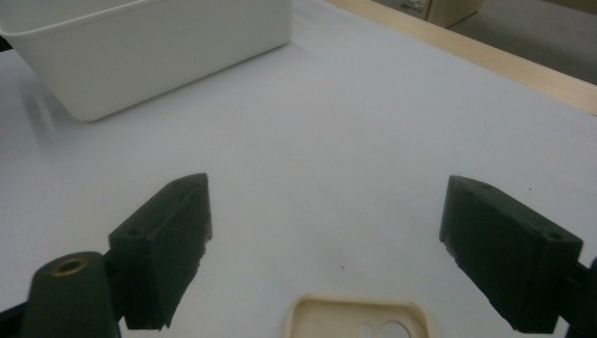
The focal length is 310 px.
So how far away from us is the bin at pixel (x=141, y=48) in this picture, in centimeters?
Approx. 28.0 centimeters

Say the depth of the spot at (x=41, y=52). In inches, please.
Approx. 9.4 inches

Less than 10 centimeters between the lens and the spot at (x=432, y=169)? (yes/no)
No

